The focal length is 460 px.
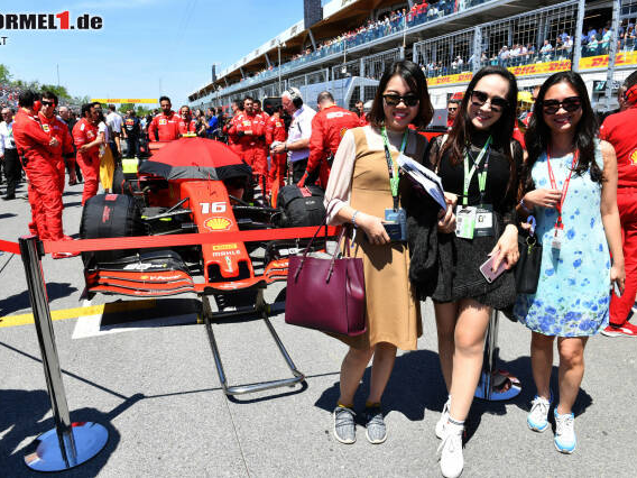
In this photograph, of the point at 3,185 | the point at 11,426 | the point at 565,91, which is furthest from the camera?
the point at 3,185

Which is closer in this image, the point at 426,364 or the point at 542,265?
the point at 542,265

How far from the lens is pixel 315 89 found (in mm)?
14600

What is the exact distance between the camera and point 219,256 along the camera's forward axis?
12.8ft

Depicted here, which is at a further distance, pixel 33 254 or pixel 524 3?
pixel 524 3

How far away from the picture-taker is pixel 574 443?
226 cm

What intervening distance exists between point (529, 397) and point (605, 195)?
4.34 ft

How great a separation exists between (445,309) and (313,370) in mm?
1200

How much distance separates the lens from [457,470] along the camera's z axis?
2057 mm

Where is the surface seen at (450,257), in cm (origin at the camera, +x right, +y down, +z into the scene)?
(59, 8, 203)

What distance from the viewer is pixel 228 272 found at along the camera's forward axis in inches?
152

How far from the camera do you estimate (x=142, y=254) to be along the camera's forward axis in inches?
160

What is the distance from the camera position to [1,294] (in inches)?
179

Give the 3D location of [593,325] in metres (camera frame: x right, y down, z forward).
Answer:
(1.31, 0.41, 2.14)

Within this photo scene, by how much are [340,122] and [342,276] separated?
13.3 ft

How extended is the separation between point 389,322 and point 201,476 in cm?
112

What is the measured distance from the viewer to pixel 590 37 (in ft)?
39.4

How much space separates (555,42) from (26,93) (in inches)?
397

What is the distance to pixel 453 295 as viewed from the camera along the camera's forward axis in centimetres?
204

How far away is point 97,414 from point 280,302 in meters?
2.00

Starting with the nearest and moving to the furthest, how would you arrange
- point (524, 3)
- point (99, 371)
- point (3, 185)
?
point (99, 371)
point (3, 185)
point (524, 3)

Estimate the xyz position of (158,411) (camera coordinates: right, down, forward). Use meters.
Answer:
(-0.90, 0.97, 2.59)

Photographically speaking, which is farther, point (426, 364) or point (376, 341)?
point (426, 364)
